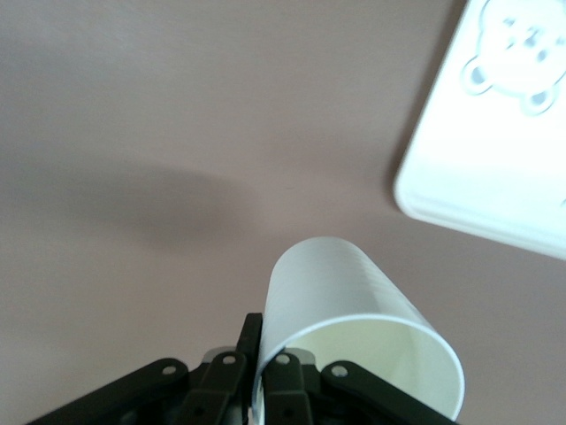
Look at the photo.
**Checking: how far is point <304, 137> from my camera right now?
A. 13.1 centimetres
B. 19.8 centimetres
C. 30.0 centimetres**
C

**Depth of point <236, 88> from the viewer?
A. 16.2 centimetres
B. 49.3 centimetres
C. 28.3 centimetres
D. 9.3 centimetres**
C

**What's the z-distance of point <320, 149> from the camera?
A. 46.1 centimetres
B. 30.4 centimetres**
B

